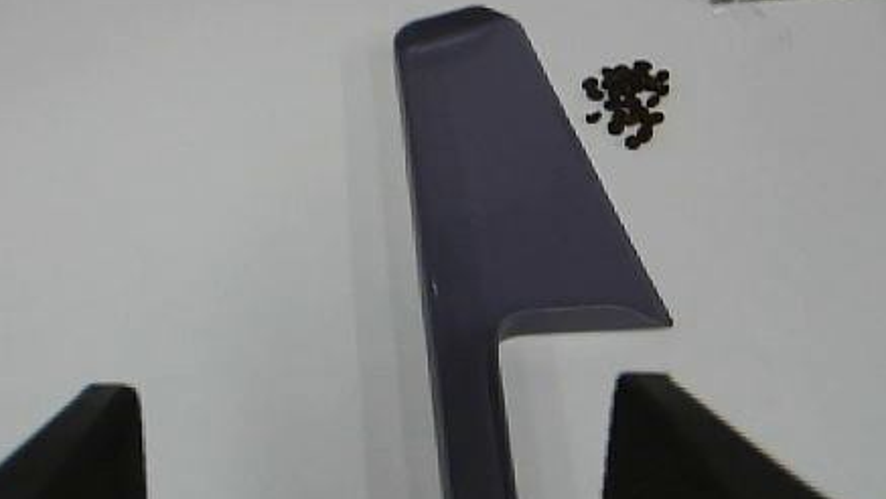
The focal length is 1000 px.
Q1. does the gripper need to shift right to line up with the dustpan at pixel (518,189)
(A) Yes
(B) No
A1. (A)

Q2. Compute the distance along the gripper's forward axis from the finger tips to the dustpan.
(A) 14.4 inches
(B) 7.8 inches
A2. (A)

